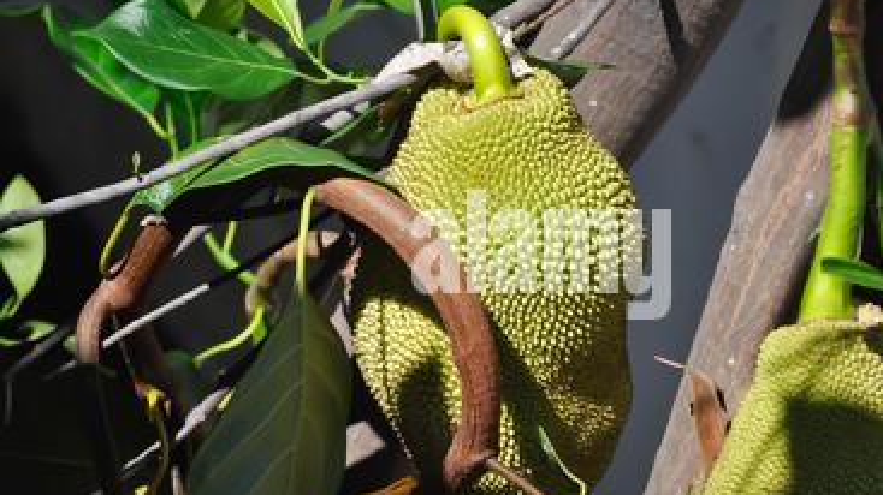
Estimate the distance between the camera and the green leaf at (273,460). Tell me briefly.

Somewhere near 4.1 feet.

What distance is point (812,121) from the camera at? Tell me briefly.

4.9 feet.

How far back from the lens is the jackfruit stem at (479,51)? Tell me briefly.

Looks like 4.2 feet.

